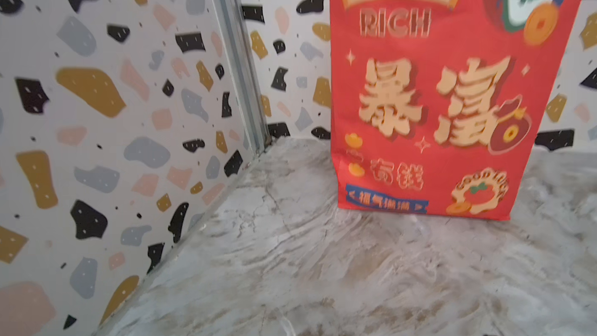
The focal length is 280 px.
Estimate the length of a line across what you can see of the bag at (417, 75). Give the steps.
Physical size ≈ 19.6 cm
Edge pixels: (332, 75), (556, 75)
Size in pixels = 556 − 332 = 224 px
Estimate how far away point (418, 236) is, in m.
0.315
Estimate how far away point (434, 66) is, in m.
0.244
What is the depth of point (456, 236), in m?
0.311
